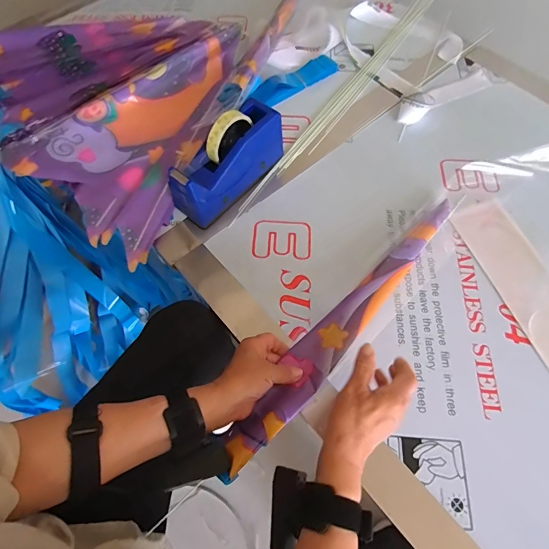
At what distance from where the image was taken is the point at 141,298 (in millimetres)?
981

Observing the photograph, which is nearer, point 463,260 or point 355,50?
point 463,260

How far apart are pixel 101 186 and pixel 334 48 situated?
1.823 ft

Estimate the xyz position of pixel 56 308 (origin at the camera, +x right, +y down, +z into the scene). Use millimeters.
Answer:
(-537, 84, 904)

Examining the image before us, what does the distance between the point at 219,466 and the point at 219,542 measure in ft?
1.812

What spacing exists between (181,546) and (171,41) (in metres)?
1.072

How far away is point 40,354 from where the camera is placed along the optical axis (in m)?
0.762

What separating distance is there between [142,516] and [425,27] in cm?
101.7

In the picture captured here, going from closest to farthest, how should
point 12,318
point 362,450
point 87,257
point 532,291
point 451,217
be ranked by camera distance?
point 362,450, point 532,291, point 451,217, point 12,318, point 87,257

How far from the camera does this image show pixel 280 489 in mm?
358

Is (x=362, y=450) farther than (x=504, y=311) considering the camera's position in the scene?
No

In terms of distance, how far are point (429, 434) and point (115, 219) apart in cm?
55.3

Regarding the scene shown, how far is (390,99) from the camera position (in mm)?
712

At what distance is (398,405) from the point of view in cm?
35.5

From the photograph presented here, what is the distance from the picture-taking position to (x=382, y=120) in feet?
2.257

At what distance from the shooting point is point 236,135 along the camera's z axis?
0.559 m

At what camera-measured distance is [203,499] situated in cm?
81.3

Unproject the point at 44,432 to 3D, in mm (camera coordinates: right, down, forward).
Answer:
(-198, 136, 316)

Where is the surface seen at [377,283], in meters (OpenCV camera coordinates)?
(0.144, 0.013, 0.510)

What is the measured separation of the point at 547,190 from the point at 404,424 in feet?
1.508

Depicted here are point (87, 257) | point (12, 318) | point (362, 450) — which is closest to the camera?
point (362, 450)

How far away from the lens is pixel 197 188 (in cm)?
53.1

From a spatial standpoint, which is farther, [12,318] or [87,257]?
[87,257]
